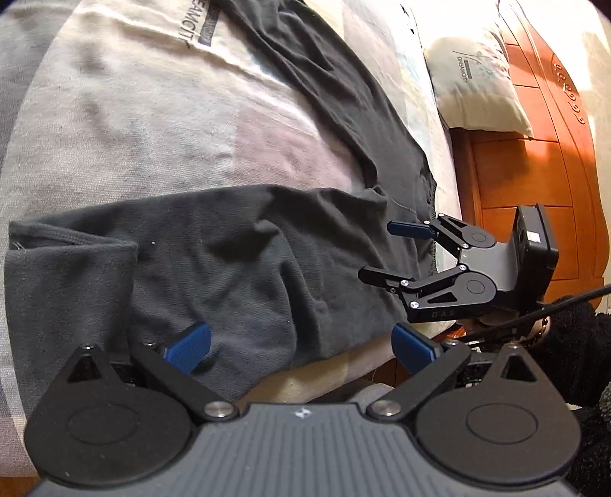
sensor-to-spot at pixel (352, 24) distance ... 375 mm
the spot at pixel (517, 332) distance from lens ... 202 mm
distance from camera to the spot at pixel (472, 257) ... 231 mm
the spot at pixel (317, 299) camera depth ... 258 mm
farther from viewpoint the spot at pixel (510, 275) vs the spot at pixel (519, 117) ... the spot at pixel (519, 117)
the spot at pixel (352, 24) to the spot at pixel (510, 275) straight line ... 479 mm
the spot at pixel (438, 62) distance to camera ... 694 mm
